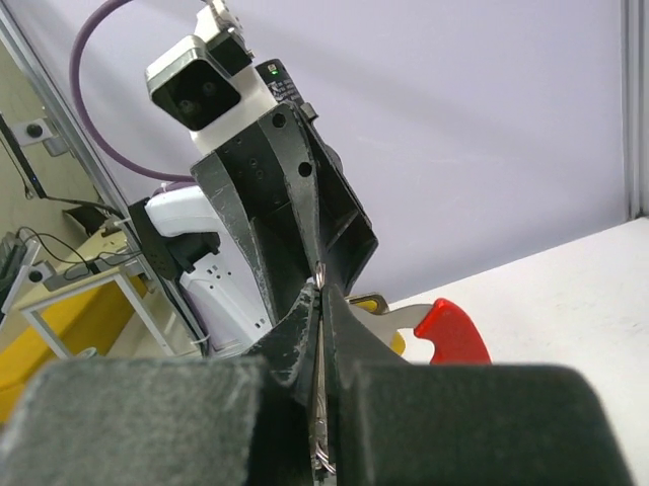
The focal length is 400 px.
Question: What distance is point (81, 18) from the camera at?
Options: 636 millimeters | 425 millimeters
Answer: 636 millimeters

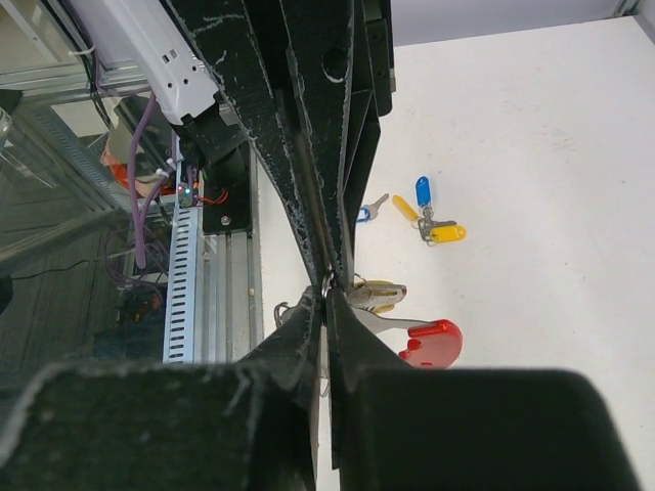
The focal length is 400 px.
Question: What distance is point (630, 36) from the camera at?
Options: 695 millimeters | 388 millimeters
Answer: 695 millimeters

